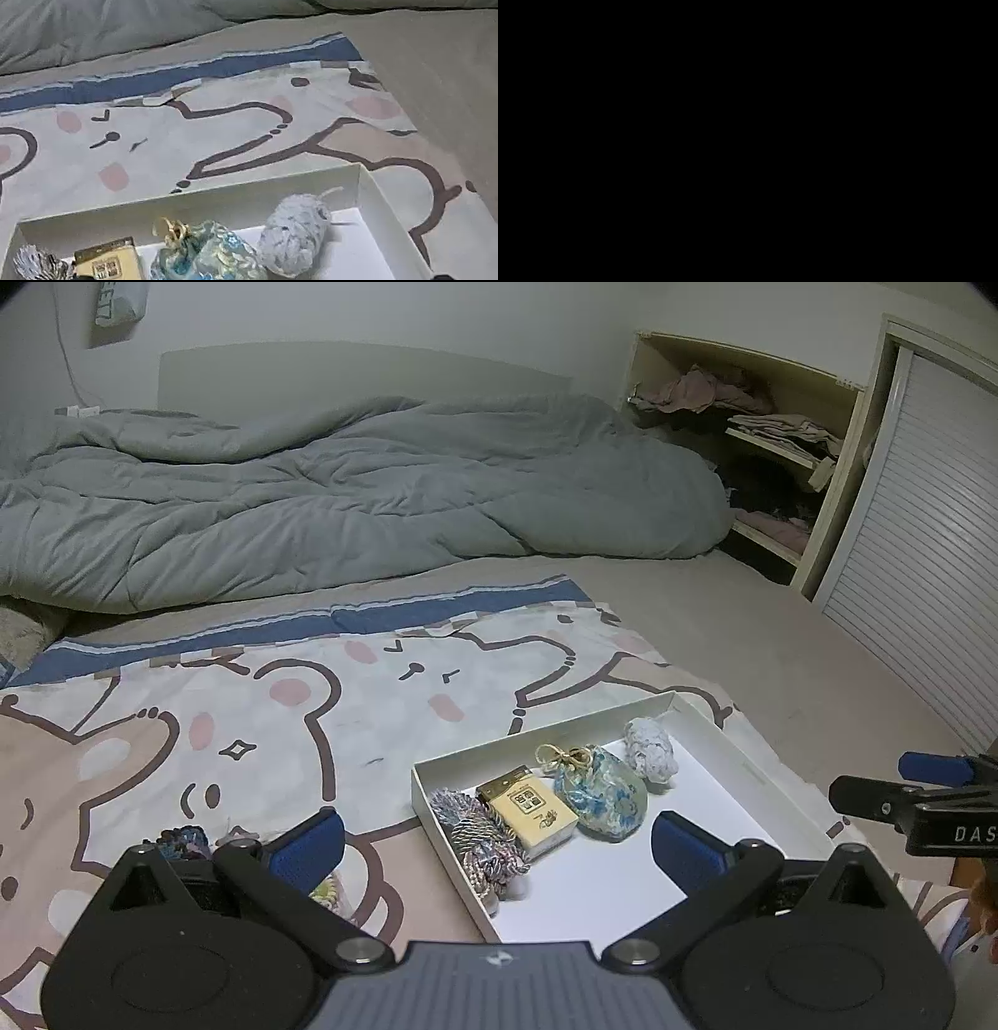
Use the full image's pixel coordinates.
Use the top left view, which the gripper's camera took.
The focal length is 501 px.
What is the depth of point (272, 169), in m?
0.511
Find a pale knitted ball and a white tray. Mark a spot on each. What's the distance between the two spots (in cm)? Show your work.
Pale knitted ball: pixel (298, 235), depth: about 38.3 cm
White tray: pixel (389, 211), depth: about 39.7 cm
Gap across the image: about 7.6 cm
Depth gap = 39.7 - 38.3 = 1.4 cm
Distance = sqrt(gap across the image^2 + depth gap^2) = sqrt(7.6^2 + 1.4^2) = 7.7 cm
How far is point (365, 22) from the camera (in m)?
0.822
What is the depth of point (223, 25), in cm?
82.4
